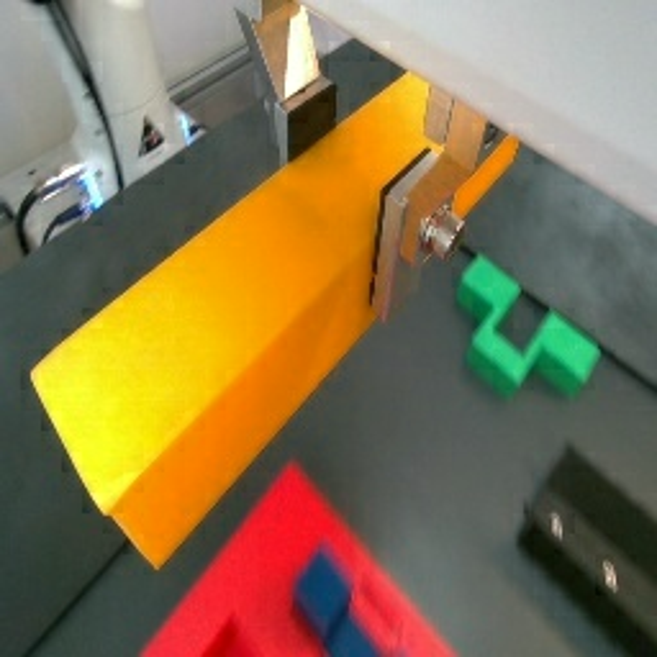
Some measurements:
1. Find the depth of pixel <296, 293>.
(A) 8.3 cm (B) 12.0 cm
(B)
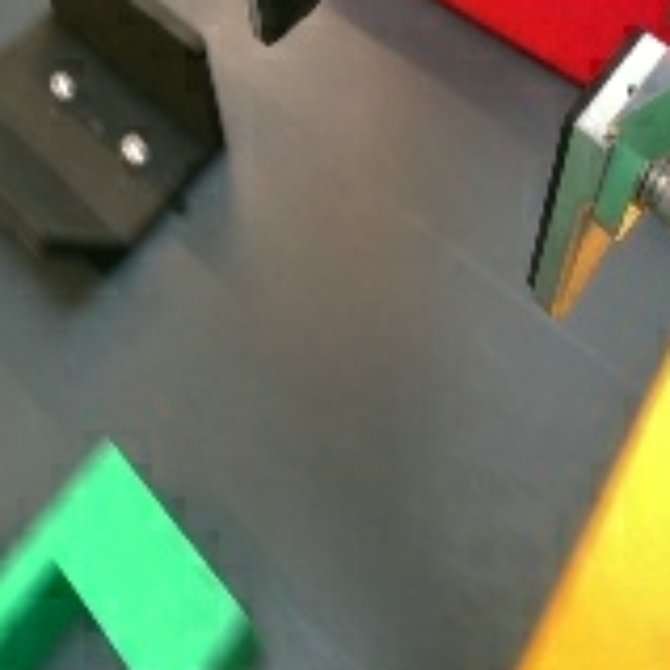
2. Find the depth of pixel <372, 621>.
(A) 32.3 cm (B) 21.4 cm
(B)
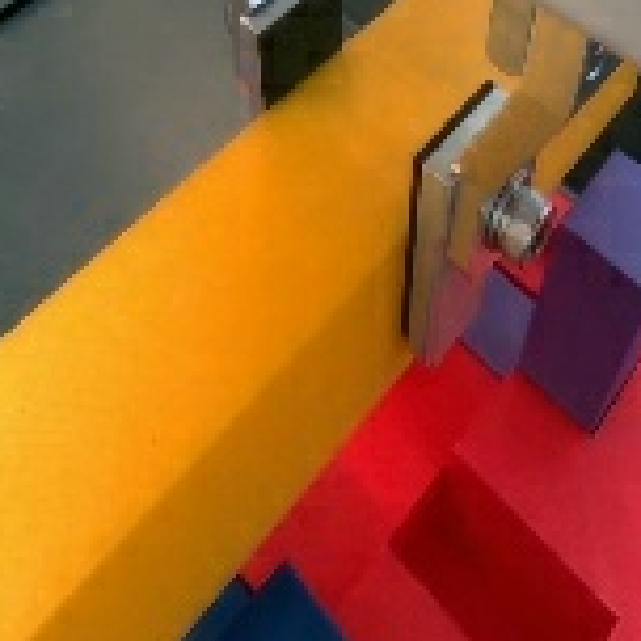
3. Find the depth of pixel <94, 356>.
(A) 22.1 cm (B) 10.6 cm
(B)
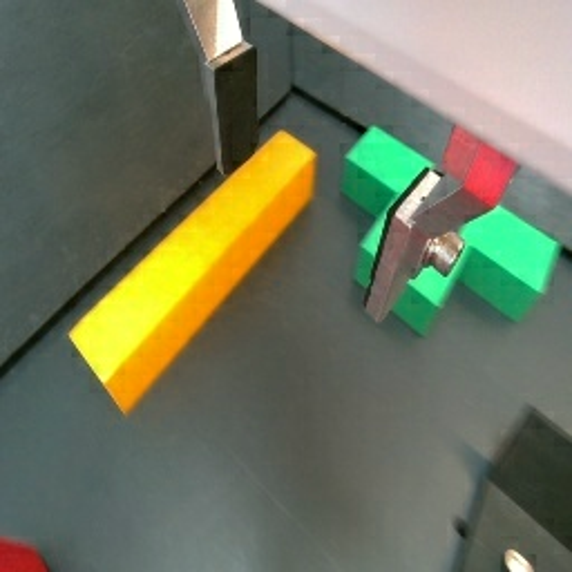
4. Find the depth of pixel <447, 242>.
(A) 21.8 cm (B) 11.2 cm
(B)
